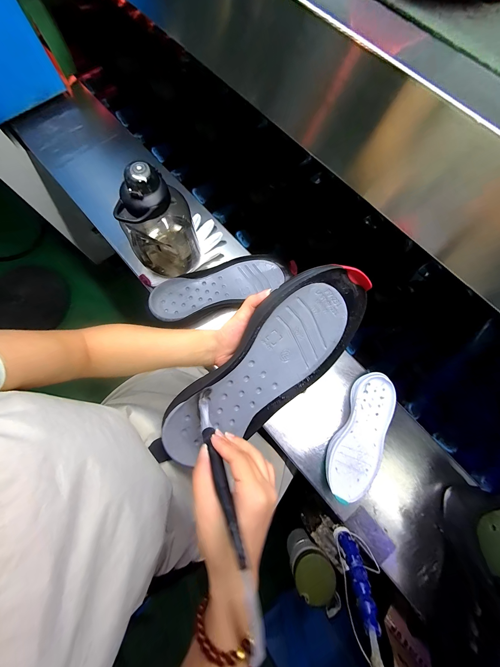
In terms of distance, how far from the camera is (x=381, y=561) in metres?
0.427

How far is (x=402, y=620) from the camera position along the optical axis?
20.06 inches

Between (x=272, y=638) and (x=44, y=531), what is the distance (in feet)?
3.399

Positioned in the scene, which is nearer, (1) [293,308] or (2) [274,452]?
(1) [293,308]

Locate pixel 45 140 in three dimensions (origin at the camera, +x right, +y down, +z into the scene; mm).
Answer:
(-550, -520, 675)

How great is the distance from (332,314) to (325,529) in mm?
455

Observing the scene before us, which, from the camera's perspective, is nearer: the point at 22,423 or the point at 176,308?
the point at 22,423

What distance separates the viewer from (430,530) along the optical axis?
1.452 ft

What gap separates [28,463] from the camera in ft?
0.530

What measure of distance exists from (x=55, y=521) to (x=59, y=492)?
16mm

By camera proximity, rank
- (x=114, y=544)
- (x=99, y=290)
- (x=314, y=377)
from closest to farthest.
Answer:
(x=114, y=544) → (x=314, y=377) → (x=99, y=290)

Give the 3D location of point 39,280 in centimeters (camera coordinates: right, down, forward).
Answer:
(-102.7, -26.0, 122.2)

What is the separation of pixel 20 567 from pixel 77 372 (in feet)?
0.711

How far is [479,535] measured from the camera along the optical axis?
1.237 feet

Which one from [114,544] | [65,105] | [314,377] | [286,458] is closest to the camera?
[114,544]

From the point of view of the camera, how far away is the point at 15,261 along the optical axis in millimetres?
1162

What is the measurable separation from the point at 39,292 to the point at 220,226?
1.145 meters

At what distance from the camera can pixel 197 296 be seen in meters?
0.541

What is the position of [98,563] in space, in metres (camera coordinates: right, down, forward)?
(-0.110, 0.167, 0.182)

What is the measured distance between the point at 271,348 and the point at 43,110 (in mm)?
950

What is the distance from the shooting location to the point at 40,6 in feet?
1.952

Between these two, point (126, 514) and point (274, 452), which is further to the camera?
point (274, 452)

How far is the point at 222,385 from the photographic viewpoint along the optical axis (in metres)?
0.322
